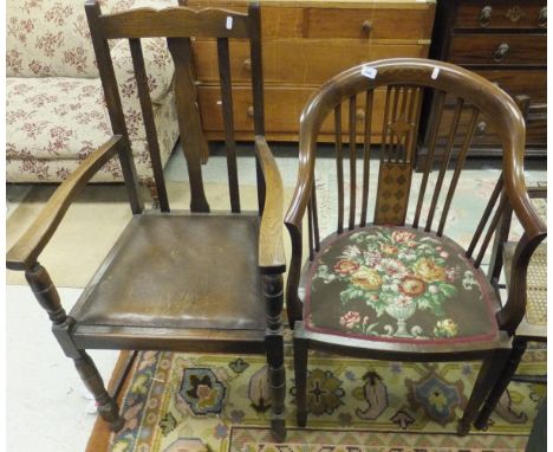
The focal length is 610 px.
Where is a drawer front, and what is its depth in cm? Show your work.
Pixel: (298, 59)
Endpoints: (196, 64), (425, 52)
Apparent size = √((425 - 196)² + (64 - 52)²) = 229 px
Physical size ≈ 83.3 cm
Depth = focal length × physical size / apparent size = 610 × 83.3 / 229 = 221.9 cm
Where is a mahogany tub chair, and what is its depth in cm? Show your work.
Pixel: (395, 253)
Endpoints: (409, 62), (459, 431)
Apparent size = √((459 - 409)² + (431 - 62)²) = 372 px
Physical size ≈ 82.1 cm
Depth = focal length × physical size / apparent size = 610 × 82.1 / 372 = 134.6 cm
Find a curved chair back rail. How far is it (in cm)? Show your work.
Pixel: (401, 148)
Endpoints: (299, 165), (524, 141)
Apparent size = √((524 - 299)² + (165 - 141)²) = 226 px
Physical size ≈ 50.9 cm
Depth = focal length × physical size / apparent size = 610 × 50.9 / 226 = 137.4 cm
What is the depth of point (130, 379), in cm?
163.5
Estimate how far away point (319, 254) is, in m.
1.437
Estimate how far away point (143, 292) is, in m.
1.354
